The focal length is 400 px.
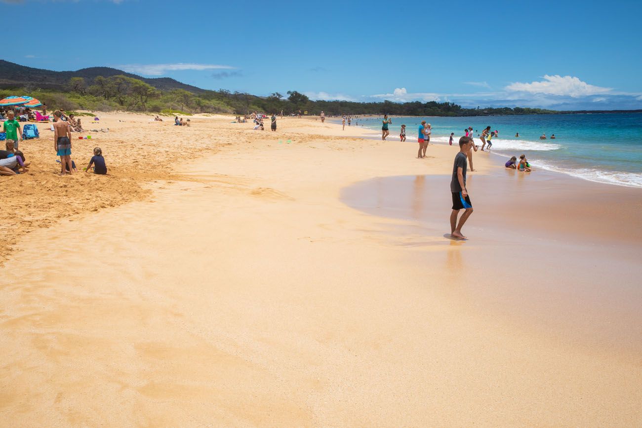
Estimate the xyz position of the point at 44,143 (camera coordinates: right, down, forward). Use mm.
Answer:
(-11335, -2892, 16500)

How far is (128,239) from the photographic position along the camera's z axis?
5.97m

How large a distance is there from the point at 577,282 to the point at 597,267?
79 cm

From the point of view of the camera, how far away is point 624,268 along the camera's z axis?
534 cm

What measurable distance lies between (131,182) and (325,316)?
7.92 m

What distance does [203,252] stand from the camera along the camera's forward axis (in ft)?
18.3

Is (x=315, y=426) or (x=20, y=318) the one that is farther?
(x=20, y=318)

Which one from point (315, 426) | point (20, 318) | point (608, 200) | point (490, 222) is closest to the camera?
point (315, 426)

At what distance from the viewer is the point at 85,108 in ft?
131

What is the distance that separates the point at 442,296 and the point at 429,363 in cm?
131

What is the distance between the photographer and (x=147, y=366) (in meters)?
3.05

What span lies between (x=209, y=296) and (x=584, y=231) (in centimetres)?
675

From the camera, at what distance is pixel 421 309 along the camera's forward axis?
408 centimetres

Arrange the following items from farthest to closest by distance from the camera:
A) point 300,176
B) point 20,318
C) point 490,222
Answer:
point 300,176, point 490,222, point 20,318

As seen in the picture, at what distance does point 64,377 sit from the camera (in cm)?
287

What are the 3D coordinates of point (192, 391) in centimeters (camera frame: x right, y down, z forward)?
(-90, 124, 281)

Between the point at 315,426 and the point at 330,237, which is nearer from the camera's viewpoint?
the point at 315,426

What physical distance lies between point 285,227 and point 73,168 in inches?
283

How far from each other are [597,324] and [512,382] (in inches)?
58.4

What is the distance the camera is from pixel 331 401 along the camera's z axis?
9.11 ft

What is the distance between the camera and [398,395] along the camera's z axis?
9.34ft

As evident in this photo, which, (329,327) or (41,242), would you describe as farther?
(41,242)

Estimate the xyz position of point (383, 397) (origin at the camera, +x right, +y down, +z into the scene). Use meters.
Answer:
(0.44, 1.28, 2.82)
